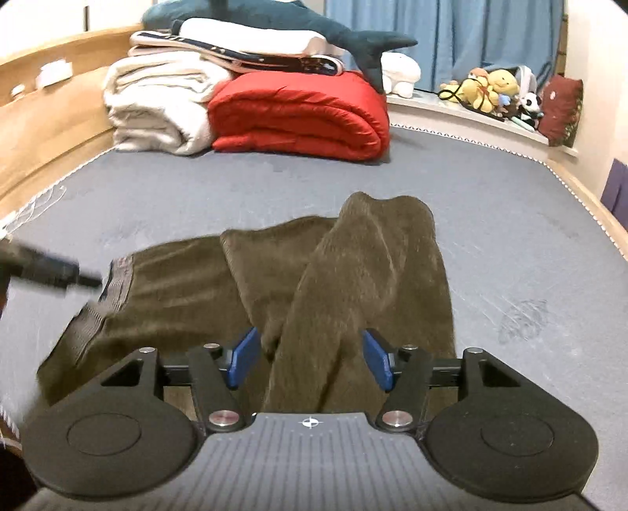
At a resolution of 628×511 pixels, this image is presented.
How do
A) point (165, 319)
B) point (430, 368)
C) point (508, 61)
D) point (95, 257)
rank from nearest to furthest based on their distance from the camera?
point (430, 368)
point (165, 319)
point (95, 257)
point (508, 61)

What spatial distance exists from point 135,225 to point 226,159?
0.40m

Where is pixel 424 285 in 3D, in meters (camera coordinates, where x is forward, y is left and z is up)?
(0.403, -0.161, -0.031)

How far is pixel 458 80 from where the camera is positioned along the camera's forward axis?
132.3 centimetres

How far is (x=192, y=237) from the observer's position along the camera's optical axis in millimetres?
553

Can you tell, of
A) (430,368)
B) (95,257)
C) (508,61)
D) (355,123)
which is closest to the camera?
(430,368)

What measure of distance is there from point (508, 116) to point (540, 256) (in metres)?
1.07

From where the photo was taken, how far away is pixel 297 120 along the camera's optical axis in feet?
2.60

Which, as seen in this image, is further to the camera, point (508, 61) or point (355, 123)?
point (508, 61)

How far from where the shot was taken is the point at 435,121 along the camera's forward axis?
114.2 cm

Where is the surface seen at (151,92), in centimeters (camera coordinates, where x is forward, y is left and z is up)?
(82.8, 59.0, 62.8)

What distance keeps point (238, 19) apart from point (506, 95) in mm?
1271

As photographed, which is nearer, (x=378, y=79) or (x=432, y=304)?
(x=432, y=304)

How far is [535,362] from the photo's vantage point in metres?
0.32

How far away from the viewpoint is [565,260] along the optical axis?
49.9 centimetres

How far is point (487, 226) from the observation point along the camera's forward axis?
596 mm

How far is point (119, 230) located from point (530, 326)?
0.85 metres

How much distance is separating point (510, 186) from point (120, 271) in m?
1.08

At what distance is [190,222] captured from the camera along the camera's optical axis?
0.59m

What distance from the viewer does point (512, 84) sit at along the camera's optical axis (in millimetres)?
998

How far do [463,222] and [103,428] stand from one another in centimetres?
69.1

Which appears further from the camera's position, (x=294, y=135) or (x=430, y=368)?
(x=294, y=135)

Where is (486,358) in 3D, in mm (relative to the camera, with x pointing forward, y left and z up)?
(80, -56, -30)
